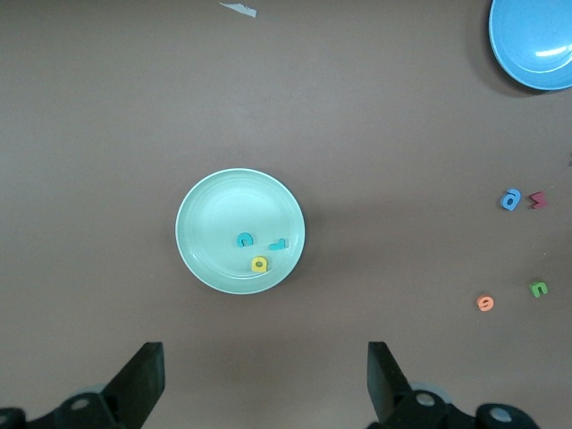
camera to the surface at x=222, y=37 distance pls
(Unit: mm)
The surface at x=222, y=37 sits about 503 millimeters away.

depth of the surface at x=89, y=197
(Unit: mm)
Approximately 541 millimeters.

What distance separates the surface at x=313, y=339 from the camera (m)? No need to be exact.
0.59 meters or so.

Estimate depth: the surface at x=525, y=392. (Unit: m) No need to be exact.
Depth: 0.63 meters.

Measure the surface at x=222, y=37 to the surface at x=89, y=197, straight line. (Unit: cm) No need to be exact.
About 32 centimeters.

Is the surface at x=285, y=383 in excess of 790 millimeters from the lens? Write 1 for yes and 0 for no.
0

